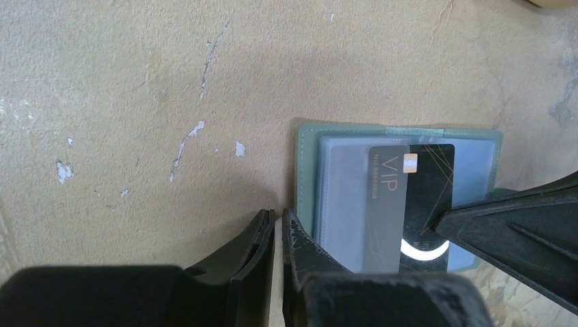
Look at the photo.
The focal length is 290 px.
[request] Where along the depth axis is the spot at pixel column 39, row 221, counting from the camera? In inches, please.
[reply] Close to 4.5 inches.
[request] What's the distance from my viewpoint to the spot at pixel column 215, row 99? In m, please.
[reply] Maybe 0.133 metres.
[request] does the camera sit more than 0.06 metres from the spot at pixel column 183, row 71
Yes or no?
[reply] yes
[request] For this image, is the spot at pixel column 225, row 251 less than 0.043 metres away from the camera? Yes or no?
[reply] no
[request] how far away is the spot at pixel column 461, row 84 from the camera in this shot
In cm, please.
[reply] I'd say 19.1 centimetres.
